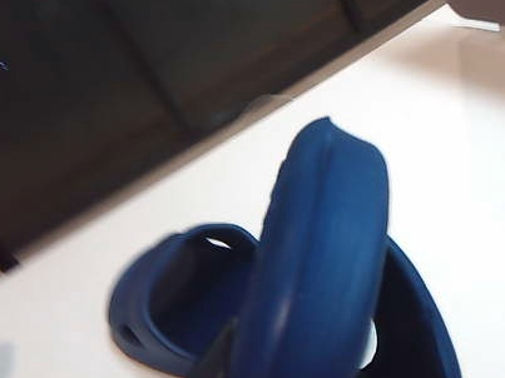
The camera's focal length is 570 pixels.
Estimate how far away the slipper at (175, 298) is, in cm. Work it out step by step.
Physical span ≈ 13.3 cm
Edges: (129, 354), (236, 227)
Apparent span = √((236 - 129)² + (354 - 227)²) = 166 px
Distance = focal length × physical span / apparent span = 570 × 13.3 / 166 = 45.7 cm
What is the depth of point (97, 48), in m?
2.660
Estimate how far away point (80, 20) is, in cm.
260.4
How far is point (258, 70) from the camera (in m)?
3.028
